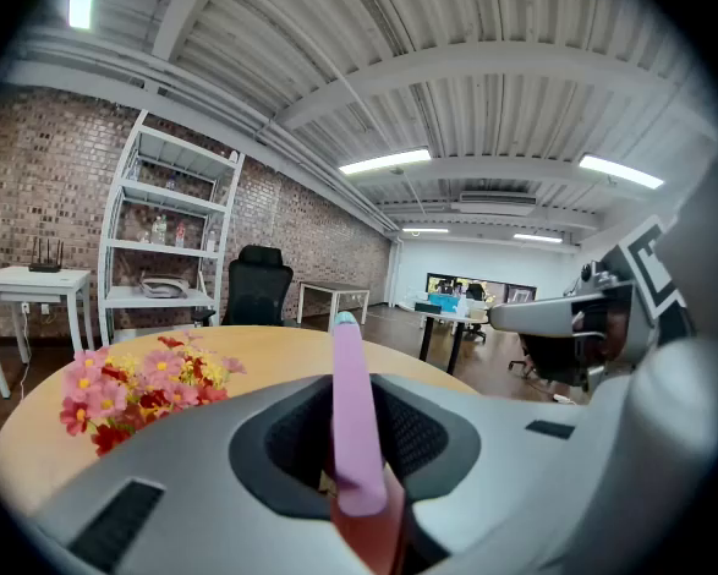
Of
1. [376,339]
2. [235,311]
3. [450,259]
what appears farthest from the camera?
[450,259]

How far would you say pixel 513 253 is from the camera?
13.485ft

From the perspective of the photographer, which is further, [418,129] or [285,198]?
[285,198]

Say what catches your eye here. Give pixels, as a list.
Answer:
- bottle (354,421)

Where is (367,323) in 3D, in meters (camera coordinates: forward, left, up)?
(3.601, -0.171, -0.714)

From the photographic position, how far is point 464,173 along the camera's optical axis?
2163 millimetres

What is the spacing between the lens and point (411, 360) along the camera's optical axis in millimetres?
723

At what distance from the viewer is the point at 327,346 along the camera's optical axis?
0.838 metres

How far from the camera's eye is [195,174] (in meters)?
1.296

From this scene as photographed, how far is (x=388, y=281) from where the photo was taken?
5764 mm

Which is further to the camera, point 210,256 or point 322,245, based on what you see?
point 322,245

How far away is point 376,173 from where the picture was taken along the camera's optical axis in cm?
281.1

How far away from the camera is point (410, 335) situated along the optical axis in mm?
3212

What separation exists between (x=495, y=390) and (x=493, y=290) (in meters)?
3.675

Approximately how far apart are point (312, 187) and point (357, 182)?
793 millimetres

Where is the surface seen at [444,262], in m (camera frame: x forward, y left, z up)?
(4.905, -2.400, 0.693)

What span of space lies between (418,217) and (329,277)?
261.7cm

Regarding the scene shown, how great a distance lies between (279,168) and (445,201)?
3337 millimetres
